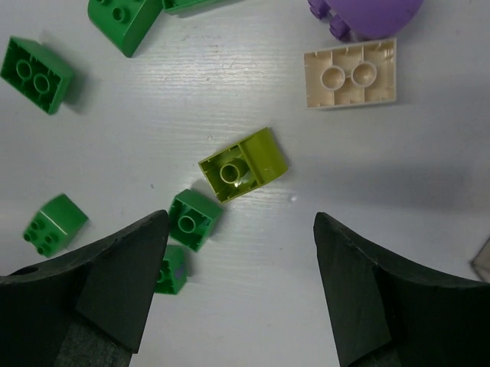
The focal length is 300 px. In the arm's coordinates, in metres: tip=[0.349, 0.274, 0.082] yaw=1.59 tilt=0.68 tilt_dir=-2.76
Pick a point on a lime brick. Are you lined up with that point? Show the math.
Lime brick: pixel (243, 165)
Spot straight below the gripper: (270, 187)
Gap right in the image ~ -0.014 m
Gap up in the image ~ 0.017 m
Image right, in the arm's axes = (cos(yaw), sin(yaw)) = (cos(1.59), sin(1.59)) = (-0.019, 1.000)
Image up, in the arm's axes = (-sin(yaw), cos(yaw)) = (-1.000, -0.019)
Move = gap right * image right + gap up * image up = -0.014 * (-0.019, 1.000) + 0.017 * (-1.000, -0.019) = (-0.017, -0.014) m
Target = tip + move = (0.349, 0.274) + (-0.017, -0.014) = (0.332, 0.260) m
Distance to move = sqrt((-0.017)**2 + (-0.014)**2) = 0.022 m
Lined up (within 0.02 m)? 0.022 >= 0.02, so no
